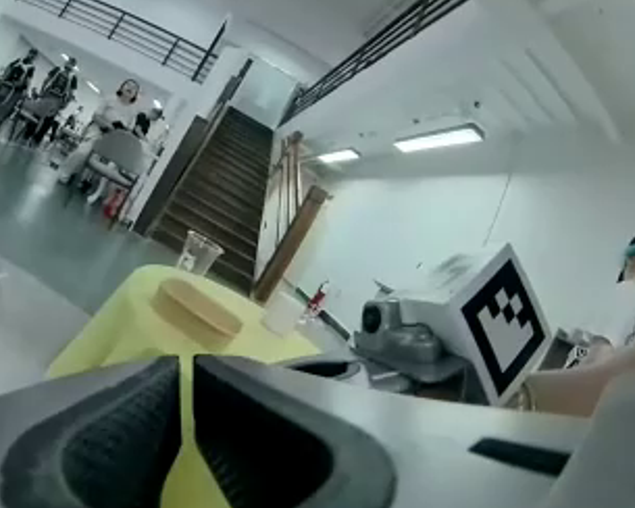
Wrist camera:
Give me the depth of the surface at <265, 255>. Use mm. 3692mm.
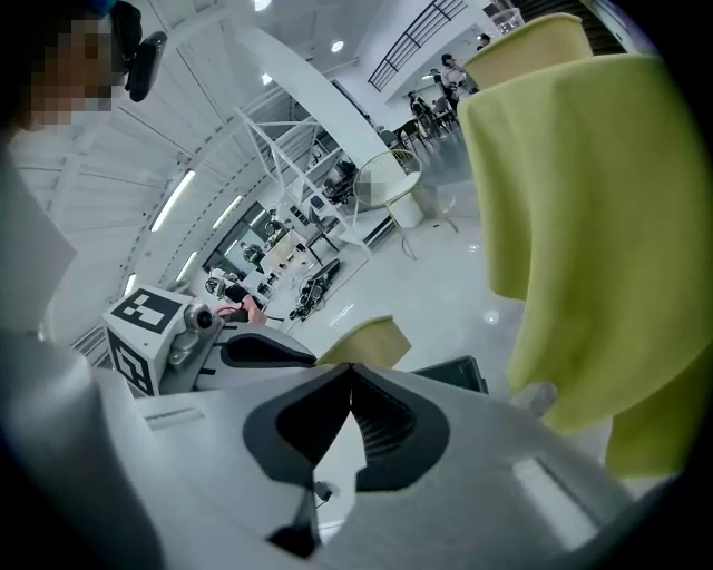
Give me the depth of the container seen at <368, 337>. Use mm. 139mm.
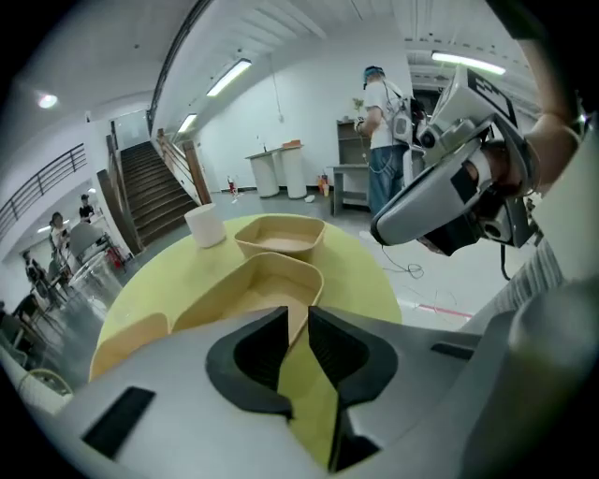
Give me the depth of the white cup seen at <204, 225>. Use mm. 298mm.
